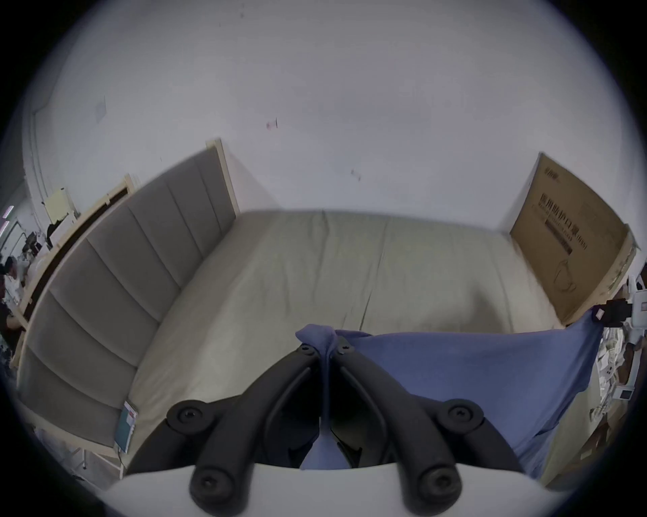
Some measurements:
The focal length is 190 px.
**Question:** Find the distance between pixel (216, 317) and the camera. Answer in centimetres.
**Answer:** Around 46.9 centimetres

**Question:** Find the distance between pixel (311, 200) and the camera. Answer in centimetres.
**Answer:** Around 83.5 centimetres

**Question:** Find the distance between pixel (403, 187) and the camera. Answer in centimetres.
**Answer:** Around 72.6 centimetres

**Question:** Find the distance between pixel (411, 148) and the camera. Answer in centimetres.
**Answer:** Around 60.7 centimetres

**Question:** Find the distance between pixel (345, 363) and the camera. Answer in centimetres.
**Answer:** Around 8.0 centimetres

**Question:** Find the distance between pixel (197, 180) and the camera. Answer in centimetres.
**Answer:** Around 57.6 centimetres

